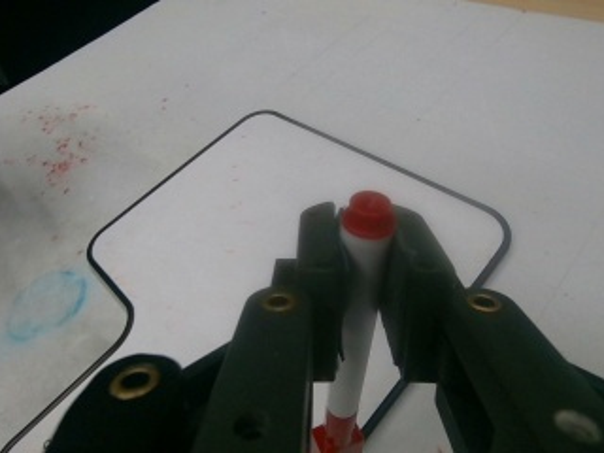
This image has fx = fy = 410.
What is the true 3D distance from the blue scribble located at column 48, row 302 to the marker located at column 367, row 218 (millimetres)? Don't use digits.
two hundred thirty-two millimetres
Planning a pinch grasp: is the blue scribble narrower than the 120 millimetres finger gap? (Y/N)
Y
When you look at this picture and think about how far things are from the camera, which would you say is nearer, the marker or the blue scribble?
the marker
